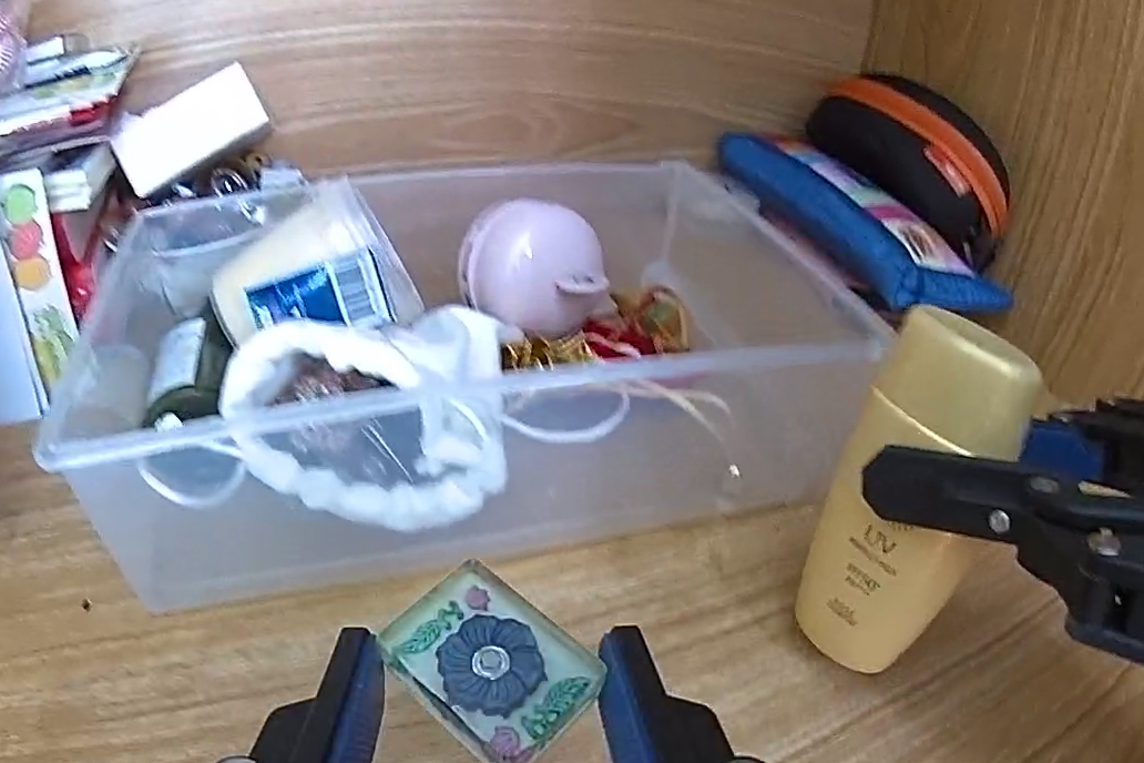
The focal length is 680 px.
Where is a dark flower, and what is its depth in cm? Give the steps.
Pixel: (491, 667)
Endpoints: (452, 702), (529, 628)
Size in pixels = sqrt((529 - 452)^2 + (702 - 628)^2) = 107 px
Actual size ≈ 1.9 cm
Depth = focal length * actual size / size in pixels = 680 * 1.9 / 107 = 12.1 cm
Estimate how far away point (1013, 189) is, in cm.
31.2
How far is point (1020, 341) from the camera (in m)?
0.34
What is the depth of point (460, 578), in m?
0.13
